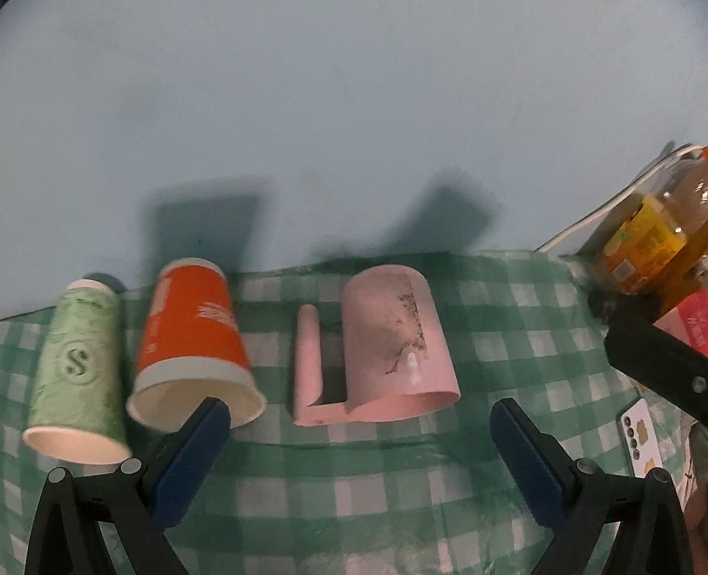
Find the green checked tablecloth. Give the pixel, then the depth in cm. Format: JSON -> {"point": [361, 499], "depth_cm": 17.7}
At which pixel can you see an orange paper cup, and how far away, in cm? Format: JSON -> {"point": [193, 342], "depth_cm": 15.0}
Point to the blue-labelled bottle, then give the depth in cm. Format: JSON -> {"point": null, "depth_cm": null}
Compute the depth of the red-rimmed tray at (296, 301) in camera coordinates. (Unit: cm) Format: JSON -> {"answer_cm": null}
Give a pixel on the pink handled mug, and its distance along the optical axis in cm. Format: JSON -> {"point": [391, 342], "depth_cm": 17.4}
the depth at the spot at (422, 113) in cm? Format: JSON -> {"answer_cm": 18.2}
